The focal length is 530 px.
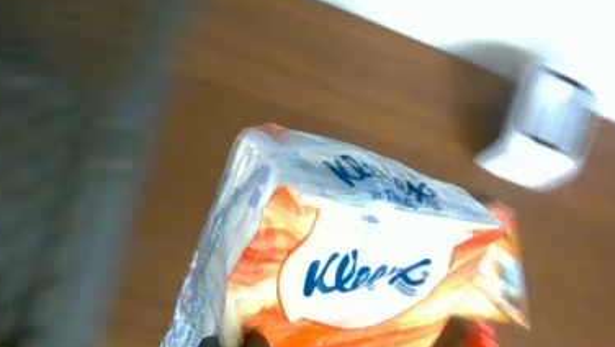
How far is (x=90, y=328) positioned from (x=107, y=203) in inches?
2.05

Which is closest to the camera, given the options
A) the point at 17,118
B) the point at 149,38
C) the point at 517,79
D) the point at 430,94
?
the point at 149,38

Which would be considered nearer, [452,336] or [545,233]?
[452,336]

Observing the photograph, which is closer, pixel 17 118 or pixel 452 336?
pixel 17 118

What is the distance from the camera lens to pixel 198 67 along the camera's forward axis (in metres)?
0.560

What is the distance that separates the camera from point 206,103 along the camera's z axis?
553 mm

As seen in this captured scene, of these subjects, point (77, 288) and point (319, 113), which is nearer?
point (77, 288)

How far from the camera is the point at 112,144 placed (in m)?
0.226

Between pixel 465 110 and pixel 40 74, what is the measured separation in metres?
0.501

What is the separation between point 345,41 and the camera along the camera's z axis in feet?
2.131

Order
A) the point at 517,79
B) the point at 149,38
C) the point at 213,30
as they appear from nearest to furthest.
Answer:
1. the point at 149,38
2. the point at 213,30
3. the point at 517,79

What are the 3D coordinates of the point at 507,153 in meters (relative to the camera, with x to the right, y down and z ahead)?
(0.227, -0.023, 0.645)

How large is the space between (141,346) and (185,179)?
0.164 m

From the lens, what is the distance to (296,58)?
0.615 m

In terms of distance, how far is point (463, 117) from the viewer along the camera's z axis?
695 millimetres

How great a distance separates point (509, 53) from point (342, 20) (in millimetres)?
217

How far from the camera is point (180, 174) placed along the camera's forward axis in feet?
1.711

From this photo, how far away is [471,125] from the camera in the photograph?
2.285 ft

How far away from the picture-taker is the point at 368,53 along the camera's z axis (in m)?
0.658

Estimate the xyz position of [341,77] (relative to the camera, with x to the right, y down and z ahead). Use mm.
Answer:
(37, -112, 633)

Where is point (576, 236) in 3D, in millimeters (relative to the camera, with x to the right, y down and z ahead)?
(338, 80, 720)

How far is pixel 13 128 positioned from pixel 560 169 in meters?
0.594

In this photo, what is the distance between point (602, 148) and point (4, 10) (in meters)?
0.763
